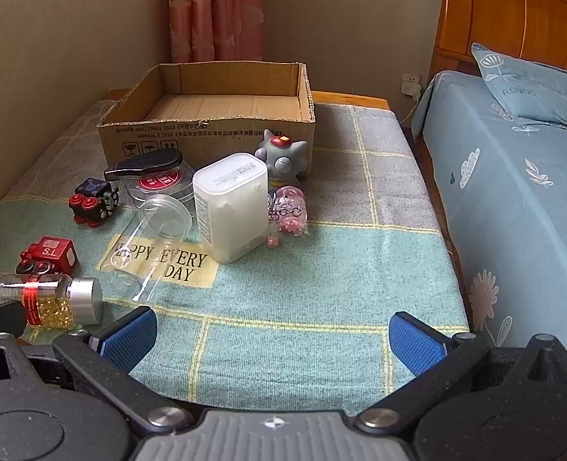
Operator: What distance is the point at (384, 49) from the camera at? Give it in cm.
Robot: The z-distance from the camera to the point at (384, 49) is 141 cm.
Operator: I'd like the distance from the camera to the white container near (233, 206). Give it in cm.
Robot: The photo places the white container near (233, 206) at a depth of 30 cm.
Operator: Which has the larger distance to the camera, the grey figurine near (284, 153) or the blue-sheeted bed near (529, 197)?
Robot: From the camera's viewpoint, the farther of the grey figurine near (284, 153) and the blue-sheeted bed near (529, 197) is the blue-sheeted bed.
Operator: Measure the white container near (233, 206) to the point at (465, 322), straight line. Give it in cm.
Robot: Between the white container near (233, 206) and the point at (465, 322), the distance is 23 cm.
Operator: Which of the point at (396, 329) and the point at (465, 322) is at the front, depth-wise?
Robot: Between the point at (396, 329) and the point at (465, 322), the one closer to the camera is the point at (396, 329).
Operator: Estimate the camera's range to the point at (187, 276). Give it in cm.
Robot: The z-distance from the camera to the point at (187, 276) is 32 cm.
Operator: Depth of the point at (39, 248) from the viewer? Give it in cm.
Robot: The photo places the point at (39, 248) at a depth of 30 cm.
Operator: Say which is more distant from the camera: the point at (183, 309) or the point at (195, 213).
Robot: Checking the point at (183, 309) against the point at (195, 213), the farther from the camera turns out to be the point at (195, 213).
